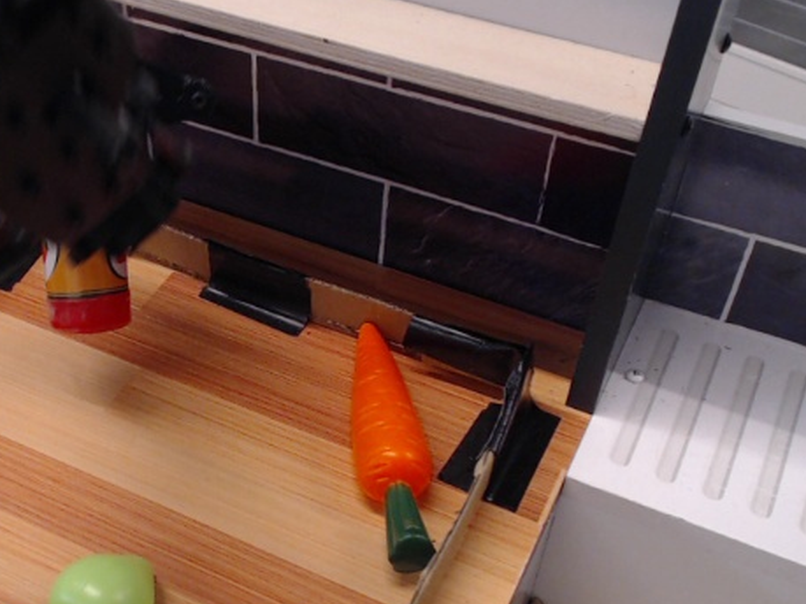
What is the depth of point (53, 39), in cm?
21.2
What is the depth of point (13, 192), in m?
0.245
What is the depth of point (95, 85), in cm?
23.5
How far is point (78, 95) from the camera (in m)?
0.235
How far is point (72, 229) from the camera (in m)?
0.274
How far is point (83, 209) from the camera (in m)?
0.270
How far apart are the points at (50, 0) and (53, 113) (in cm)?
3.3
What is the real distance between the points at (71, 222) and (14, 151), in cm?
3.9
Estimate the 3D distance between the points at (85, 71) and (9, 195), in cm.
3.6
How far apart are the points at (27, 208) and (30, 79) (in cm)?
4.2
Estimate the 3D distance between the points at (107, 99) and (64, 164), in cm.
2.0
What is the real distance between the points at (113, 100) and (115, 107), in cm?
0.3
